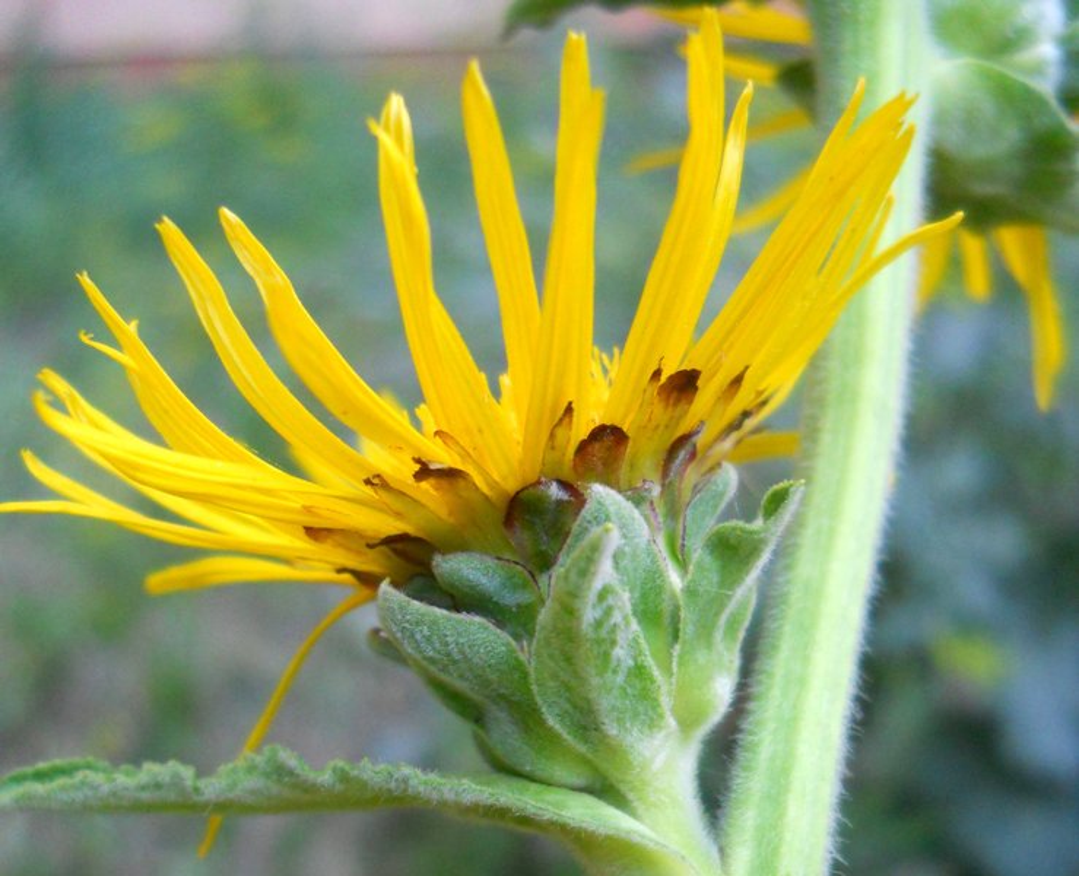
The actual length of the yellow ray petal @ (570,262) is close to three centimetres.
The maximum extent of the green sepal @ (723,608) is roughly two centimetres.
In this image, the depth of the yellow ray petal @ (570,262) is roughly twelve centimetres.
